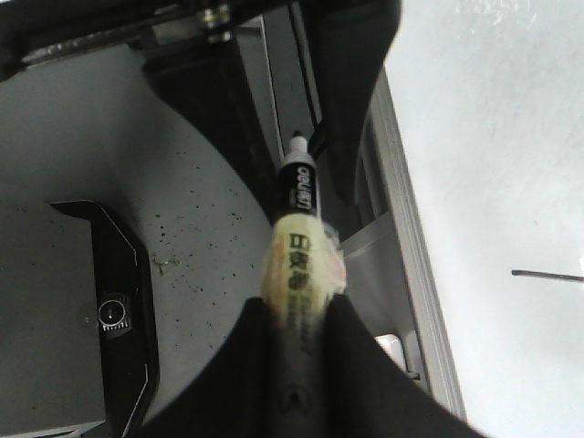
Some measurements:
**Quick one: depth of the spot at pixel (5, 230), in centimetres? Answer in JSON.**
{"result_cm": 60.4}

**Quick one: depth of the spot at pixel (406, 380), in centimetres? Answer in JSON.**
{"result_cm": 7.7}

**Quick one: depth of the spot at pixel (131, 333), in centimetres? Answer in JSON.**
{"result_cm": 88.2}

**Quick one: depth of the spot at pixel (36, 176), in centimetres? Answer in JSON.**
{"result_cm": 105.1}

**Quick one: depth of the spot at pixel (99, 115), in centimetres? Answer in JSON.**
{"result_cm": 113.9}

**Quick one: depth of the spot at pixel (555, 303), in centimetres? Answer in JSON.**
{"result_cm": 25.6}

